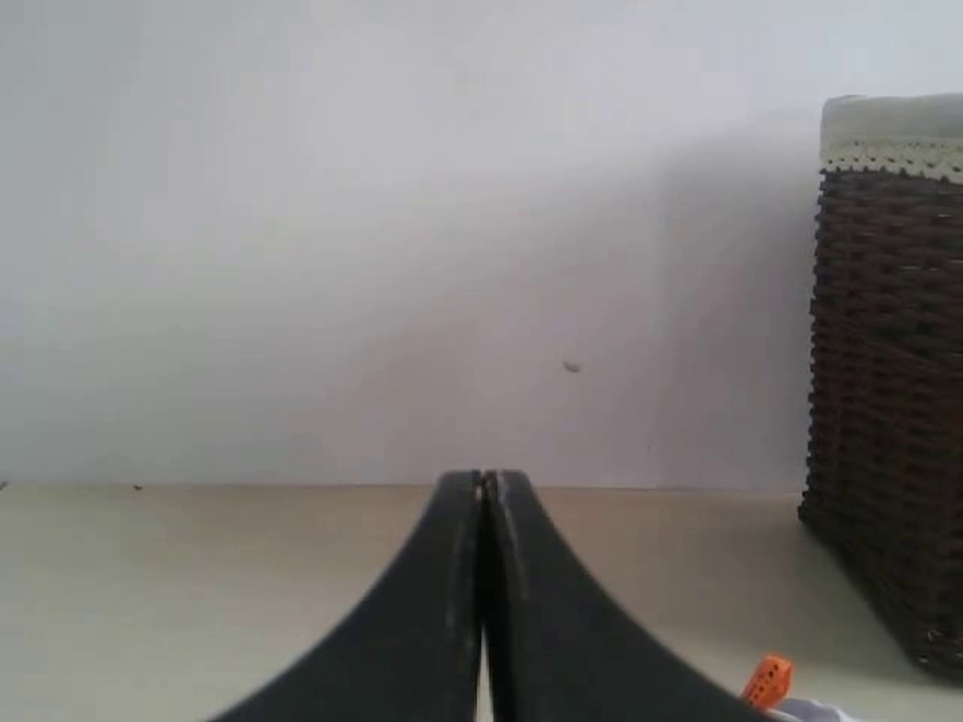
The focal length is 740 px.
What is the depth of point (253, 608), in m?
0.520
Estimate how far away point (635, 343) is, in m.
0.681
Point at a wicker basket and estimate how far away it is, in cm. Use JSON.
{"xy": [891, 391], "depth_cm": 50.6}
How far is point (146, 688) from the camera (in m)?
0.442
